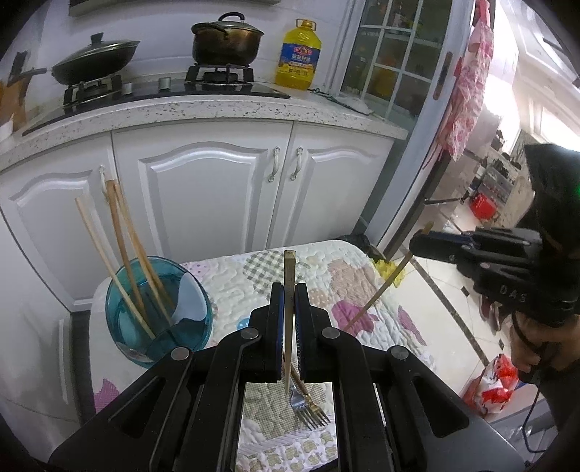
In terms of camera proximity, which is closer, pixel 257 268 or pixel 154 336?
pixel 154 336

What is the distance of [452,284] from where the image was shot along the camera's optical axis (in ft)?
4.141

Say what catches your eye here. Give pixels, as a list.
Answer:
- chopstick [288,309]

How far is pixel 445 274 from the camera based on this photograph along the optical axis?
1.331 metres

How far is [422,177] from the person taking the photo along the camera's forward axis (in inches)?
33.17

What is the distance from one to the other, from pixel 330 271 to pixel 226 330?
24.0cm

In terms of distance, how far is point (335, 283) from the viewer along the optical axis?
43.3cm

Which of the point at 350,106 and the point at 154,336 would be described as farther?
the point at 350,106

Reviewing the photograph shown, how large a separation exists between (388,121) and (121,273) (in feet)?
2.881

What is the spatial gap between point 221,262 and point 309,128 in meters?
0.412

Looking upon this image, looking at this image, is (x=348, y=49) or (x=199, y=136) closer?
(x=199, y=136)

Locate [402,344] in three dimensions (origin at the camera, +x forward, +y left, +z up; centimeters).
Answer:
(34.6, -21.9, -20.3)

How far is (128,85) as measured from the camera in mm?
336

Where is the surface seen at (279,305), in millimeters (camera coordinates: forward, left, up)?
(97, 3, -31)

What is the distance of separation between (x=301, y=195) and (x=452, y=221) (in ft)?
7.049

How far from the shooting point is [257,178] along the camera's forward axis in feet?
1.972

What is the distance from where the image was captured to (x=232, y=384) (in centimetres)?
5.2

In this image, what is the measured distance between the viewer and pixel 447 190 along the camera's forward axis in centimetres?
101.5
